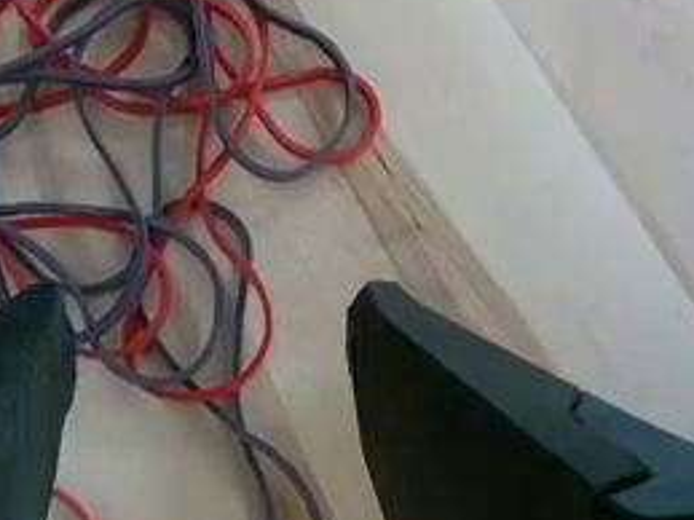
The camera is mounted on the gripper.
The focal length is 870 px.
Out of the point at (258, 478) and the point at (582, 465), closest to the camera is the point at (582, 465).
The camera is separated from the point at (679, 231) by 0.208 m.
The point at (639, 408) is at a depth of 0.195 m.
